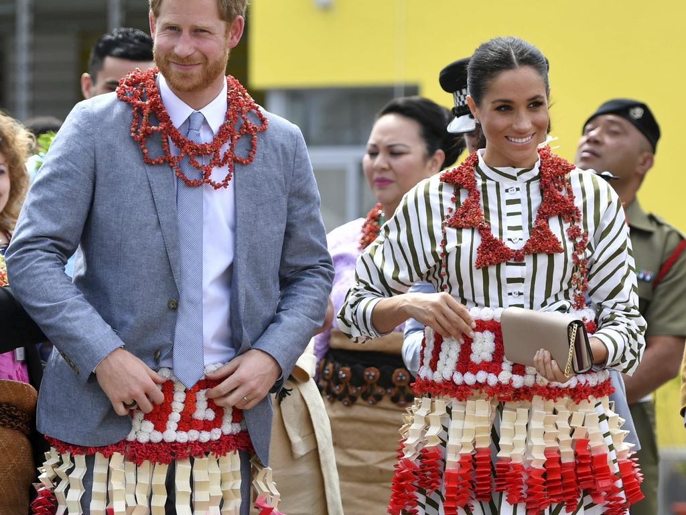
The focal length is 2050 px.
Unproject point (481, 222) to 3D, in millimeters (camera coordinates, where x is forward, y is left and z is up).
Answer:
(6051, -408, 102)

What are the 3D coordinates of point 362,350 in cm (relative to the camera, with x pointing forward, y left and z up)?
(873, -8, -39)

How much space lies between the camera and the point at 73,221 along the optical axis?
5.57m

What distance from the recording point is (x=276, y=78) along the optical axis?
20344 mm

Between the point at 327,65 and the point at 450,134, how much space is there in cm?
1064

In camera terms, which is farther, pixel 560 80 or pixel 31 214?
pixel 560 80

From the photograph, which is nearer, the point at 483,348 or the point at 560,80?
the point at 483,348

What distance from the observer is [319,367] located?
29.8 feet

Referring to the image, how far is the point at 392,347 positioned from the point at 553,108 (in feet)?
24.3

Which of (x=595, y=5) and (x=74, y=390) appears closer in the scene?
(x=74, y=390)

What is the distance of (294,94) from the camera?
67.9ft

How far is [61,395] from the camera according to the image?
5.62 meters

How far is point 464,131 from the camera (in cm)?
773

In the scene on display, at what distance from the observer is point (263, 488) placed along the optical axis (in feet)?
19.8

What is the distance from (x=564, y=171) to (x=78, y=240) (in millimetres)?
1523

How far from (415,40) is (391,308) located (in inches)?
539

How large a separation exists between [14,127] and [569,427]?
3.17 meters

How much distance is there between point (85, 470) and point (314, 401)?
229cm

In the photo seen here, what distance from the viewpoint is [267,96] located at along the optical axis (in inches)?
818

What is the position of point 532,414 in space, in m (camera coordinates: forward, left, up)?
(5.92, -0.55, -0.45)

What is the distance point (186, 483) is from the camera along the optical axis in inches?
222
